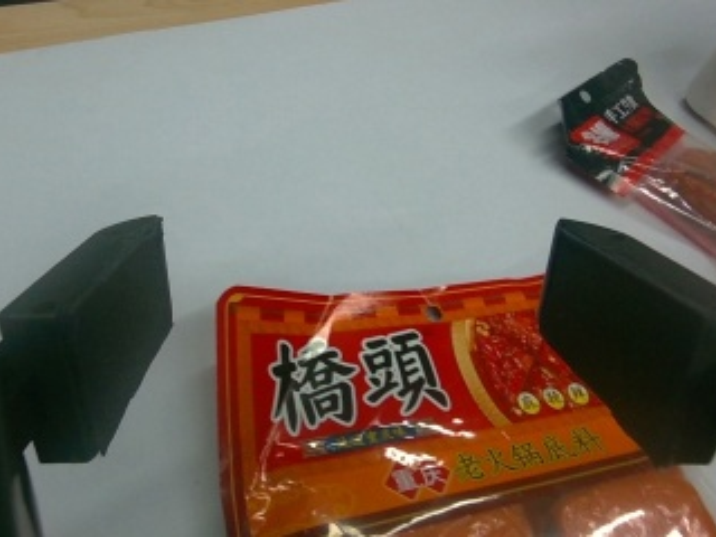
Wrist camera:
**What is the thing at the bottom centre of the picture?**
It's a shiny plastic food packet with Chinese writing on it.

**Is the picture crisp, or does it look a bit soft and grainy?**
It looks a bit soft and grainy.

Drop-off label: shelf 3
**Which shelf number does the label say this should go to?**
Shelf 3

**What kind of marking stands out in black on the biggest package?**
Large black Chinese characters with a pale outline stand out on it.

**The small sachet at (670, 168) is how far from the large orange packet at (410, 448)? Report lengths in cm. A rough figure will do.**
~23 centimeters.

